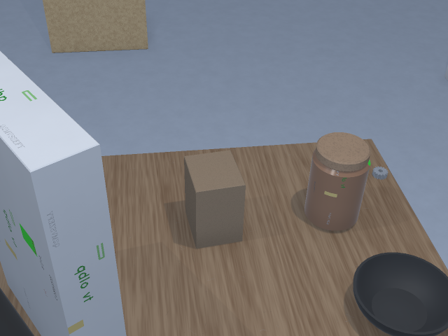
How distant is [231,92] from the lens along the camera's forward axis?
8.268ft

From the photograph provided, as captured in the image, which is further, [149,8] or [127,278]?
[149,8]

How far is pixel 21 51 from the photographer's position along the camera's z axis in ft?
9.108

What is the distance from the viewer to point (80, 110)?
237.7 cm

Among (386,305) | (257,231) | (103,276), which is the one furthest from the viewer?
(257,231)

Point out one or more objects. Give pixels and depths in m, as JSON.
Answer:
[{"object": "bowl", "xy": [402, 295], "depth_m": 0.686}, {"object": "box", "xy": [214, 198], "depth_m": 0.695}]

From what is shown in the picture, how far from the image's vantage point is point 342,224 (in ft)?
2.493

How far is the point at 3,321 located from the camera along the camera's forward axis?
0.295 metres

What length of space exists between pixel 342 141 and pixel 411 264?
0.173 meters

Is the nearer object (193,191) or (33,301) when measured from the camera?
(33,301)

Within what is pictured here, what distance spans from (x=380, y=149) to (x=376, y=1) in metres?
1.500

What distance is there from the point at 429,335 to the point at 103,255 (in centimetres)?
36.0

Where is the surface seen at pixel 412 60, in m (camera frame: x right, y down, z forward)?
(0.925, -0.527, 2.799)

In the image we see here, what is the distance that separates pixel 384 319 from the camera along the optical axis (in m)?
0.657

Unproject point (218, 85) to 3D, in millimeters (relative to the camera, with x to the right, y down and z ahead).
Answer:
(-24, -373, 2570)

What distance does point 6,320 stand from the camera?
0.297 metres

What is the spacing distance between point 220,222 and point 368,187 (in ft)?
0.835

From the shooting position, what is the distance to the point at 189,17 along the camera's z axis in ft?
10.265
